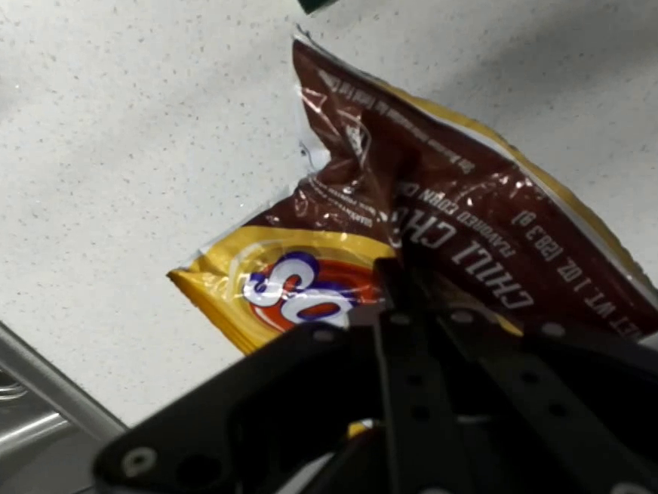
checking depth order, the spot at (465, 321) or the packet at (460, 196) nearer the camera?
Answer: The spot at (465, 321)
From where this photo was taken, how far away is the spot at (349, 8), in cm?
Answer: 32.8 cm
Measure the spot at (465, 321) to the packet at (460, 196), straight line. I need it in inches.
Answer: 1.6 in
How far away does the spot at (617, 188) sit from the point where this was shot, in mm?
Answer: 403 mm
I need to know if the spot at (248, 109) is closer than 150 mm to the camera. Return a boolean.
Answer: False
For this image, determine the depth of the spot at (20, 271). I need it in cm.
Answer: 43.5 cm
